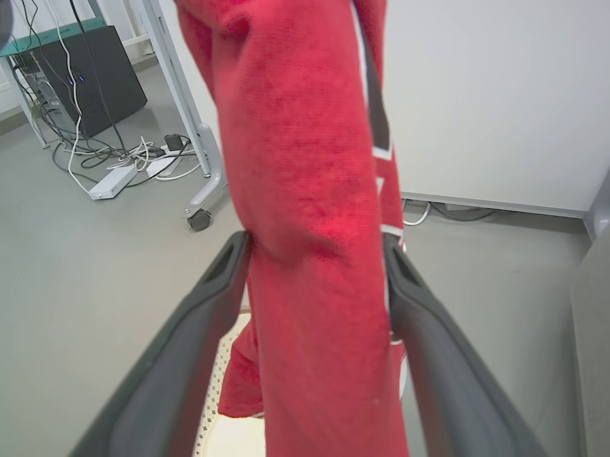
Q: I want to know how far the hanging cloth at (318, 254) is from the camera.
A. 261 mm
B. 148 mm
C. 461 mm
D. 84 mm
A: D
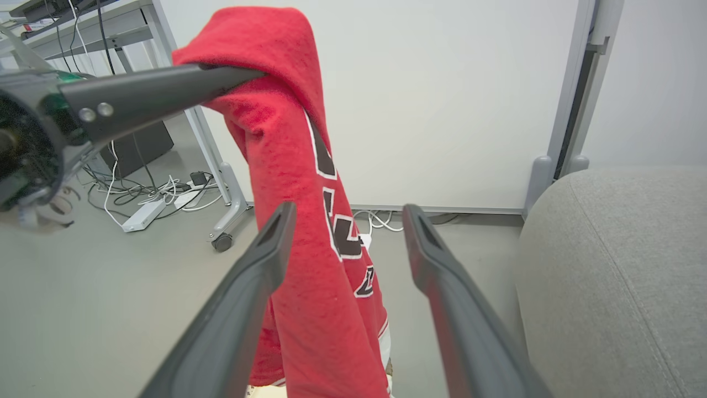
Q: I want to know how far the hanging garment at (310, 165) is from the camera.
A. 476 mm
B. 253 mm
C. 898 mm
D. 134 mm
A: D
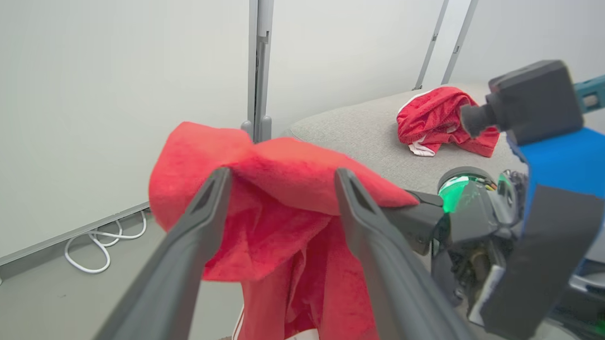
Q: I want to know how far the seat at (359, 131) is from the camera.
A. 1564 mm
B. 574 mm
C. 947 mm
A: B
